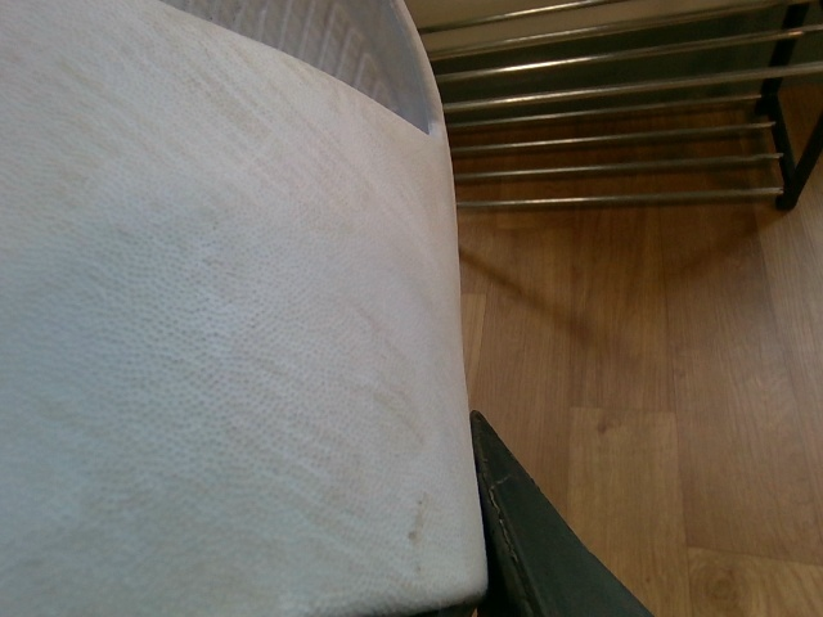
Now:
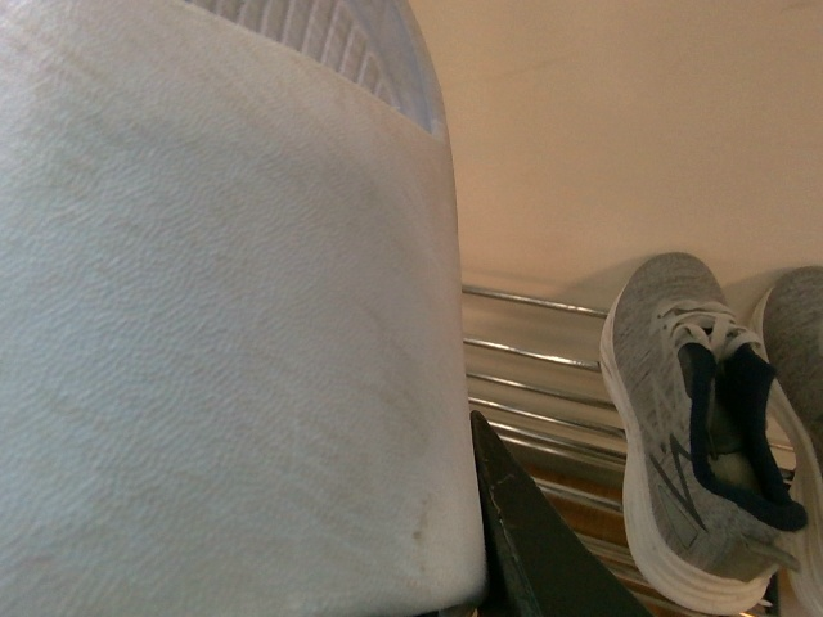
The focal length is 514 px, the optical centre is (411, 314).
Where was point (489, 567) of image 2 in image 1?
on the gripper
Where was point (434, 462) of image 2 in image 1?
moved
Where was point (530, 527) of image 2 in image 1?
on the gripper
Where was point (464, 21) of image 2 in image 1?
out of view
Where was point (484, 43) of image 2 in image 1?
out of view
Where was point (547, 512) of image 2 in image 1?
on the gripper
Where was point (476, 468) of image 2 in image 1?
on the gripper
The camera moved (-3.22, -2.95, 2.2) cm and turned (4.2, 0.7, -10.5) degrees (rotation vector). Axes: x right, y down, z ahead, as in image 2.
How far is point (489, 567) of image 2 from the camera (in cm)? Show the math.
Same point in image 1: it moves with the camera, so can't triangulate
Depth ≈ 6.8 cm
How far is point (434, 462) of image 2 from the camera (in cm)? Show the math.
Same point in image 1: it moved, so can't triangulate
Depth ≈ 7.0 cm
